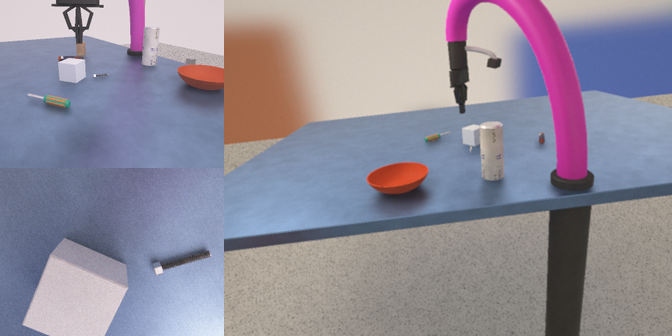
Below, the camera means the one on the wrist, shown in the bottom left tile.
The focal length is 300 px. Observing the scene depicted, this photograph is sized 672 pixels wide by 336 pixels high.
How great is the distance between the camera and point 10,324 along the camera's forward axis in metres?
0.26

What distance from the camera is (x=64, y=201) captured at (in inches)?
9.29

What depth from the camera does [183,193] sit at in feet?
0.76

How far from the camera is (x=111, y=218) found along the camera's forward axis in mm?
239

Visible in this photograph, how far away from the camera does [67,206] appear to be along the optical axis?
23.7cm

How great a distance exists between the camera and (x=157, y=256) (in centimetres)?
24.5

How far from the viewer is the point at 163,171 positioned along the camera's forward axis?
22.9cm

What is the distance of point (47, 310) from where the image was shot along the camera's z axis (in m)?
0.20
